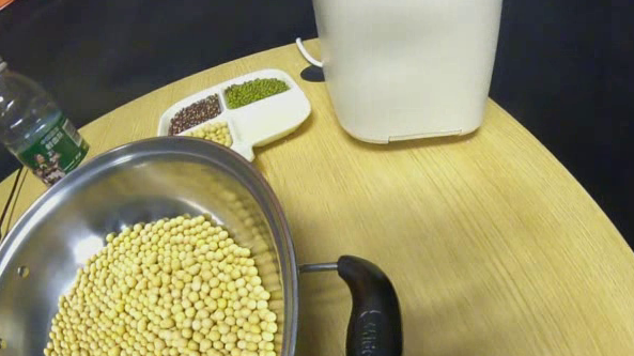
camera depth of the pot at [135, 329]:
18.5cm
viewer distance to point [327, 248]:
21.5cm
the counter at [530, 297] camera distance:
16.2cm
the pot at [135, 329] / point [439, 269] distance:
20.5cm
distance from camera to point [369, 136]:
26.1cm
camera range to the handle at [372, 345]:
9.8cm
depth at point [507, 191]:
22.3cm
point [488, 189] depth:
22.7cm
